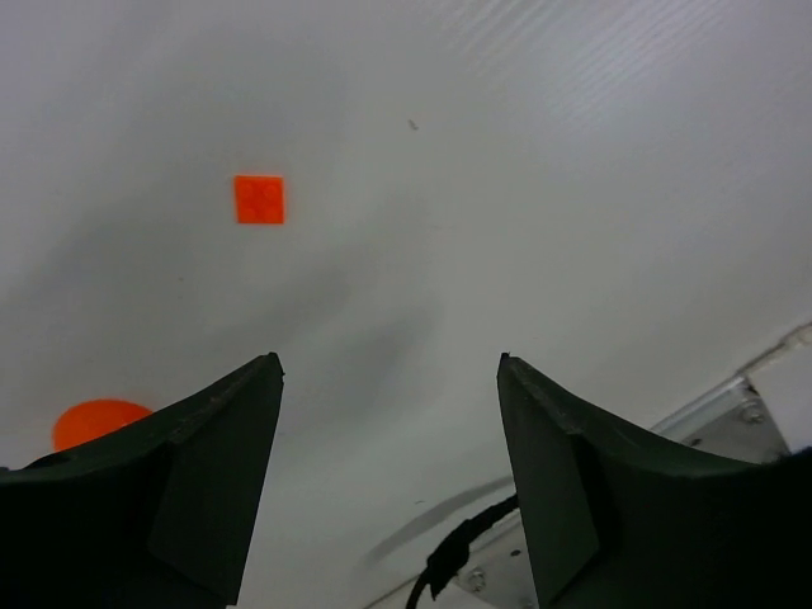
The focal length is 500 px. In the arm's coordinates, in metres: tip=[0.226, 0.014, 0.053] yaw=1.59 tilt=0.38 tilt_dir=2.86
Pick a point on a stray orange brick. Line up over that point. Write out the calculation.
Stray orange brick: pixel (258, 193)
Spot straight below the gripper: (376, 286)
Gap right in the picture: about -0.039 m
Gap up in the picture: about 0.040 m
Picture right, in the arm's axes = (cos(yaw), sin(yaw)) = (cos(1.59), sin(1.59)) = (-0.019, 1.000)
Picture up, in the arm's axes = (-sin(yaw), cos(yaw)) = (-1.000, -0.019)
Move = gap right * picture right + gap up * picture up = -0.039 * (-0.019, 1.000) + 0.040 * (-1.000, -0.019) = (-0.039, -0.040) m
Target = tip + move = (0.226, 0.014) + (-0.039, -0.040) = (0.187, -0.026) m
Distance to move = sqrt((-0.039)^2 + (-0.040)^2) = 0.056 m
Lined up already (within 0.02 m)? 0.056 >= 0.02, so no
